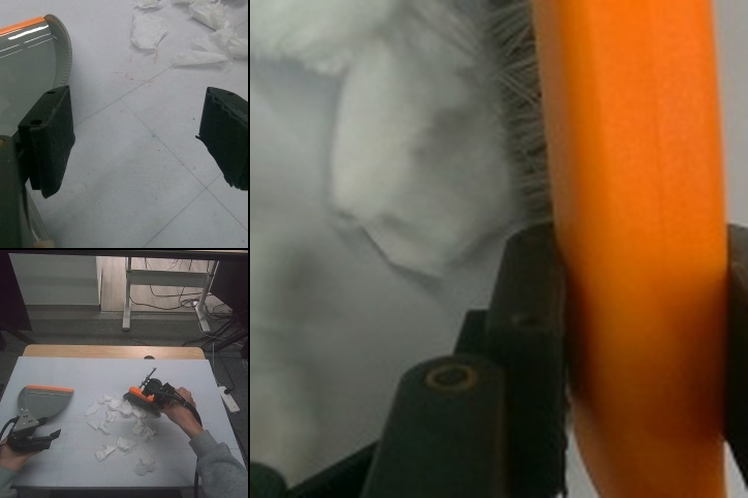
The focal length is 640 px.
Between the spot at pixel 525,95 and the spot at pixel 719,476, the more distant from the lens is the spot at pixel 525,95.
Measured point to point, the orange-backed brush located at 631,140 and the spot at pixel 690,305 are 2.4 cm apart.
The spot at pixel 631,228 is at a depth of 8.4 cm.
Seen from the camera, the orange-backed brush located at 631,140 lies at a depth of 8.3 cm.
The real-world distance between the spot at pixel 657,166 and the spot at pixel 719,476 is approximately 4.7 cm.
The z-distance from the camera to the spot at pixel 690,305 is 8.6 cm.
The spot at pixel 613,169 has a depth from the camera of 8.3 cm.
